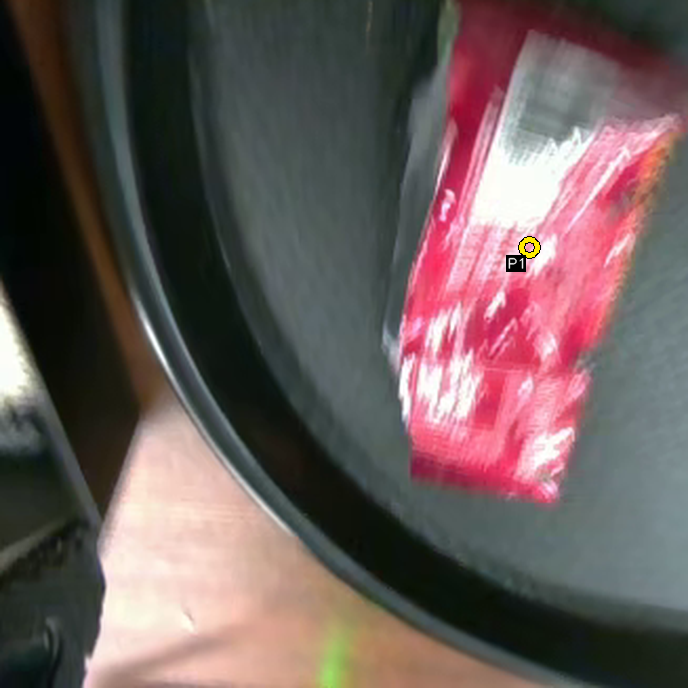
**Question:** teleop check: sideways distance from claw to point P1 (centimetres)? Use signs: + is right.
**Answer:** 2.0

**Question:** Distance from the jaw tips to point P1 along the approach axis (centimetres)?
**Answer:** 6.6

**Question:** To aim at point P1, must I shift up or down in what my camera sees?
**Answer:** up

